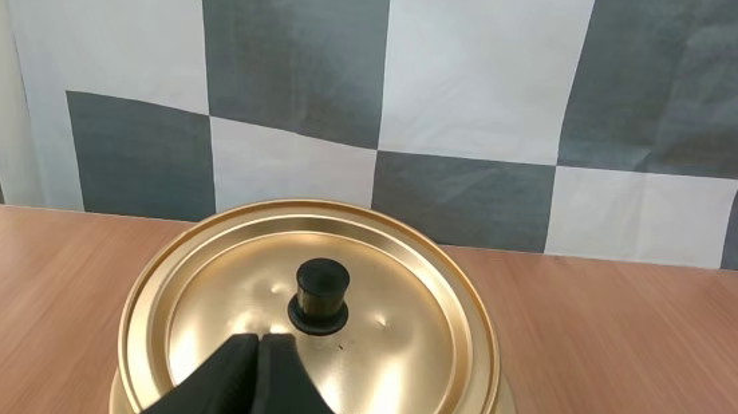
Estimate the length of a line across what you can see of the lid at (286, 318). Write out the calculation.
Actual size ≈ 16.8 cm
Edge pixels: (135, 284), (498, 366)
Size in the image = √((498 - 135)² + (366 - 284)²) = 372 px
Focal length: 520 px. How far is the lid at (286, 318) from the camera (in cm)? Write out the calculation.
Depth = focal length × actual size / size in the image = 520 × 16.8 / 372 = 23.5 cm
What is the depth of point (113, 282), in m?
0.384
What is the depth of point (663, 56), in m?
0.411
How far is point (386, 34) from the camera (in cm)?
42.0
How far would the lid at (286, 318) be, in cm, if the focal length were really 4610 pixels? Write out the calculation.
Depth = focal length × actual size / size in the image = 4610 × 16.8 / 372 = 208.2 cm
